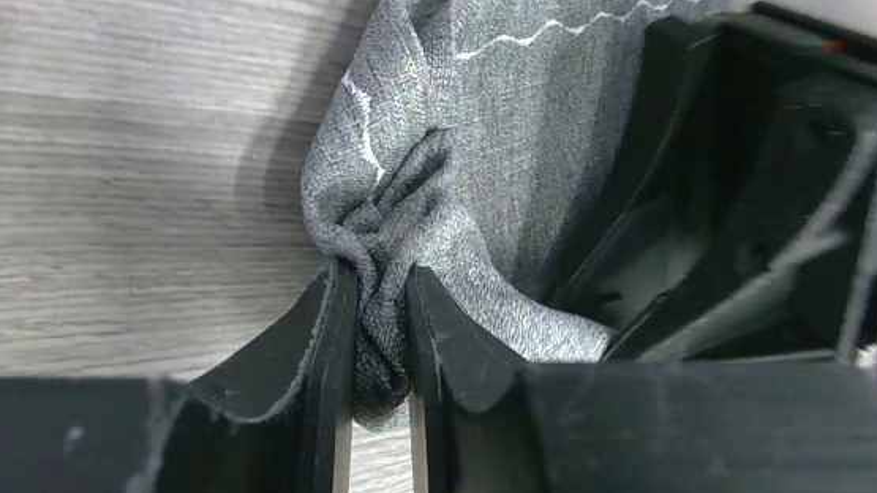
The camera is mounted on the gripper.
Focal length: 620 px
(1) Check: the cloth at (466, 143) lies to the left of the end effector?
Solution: nope
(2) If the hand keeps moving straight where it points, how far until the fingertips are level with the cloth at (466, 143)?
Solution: Only counting the approach direction, the cloth at (466, 143) is forward of the fingertip plane by 4.7 centimetres.
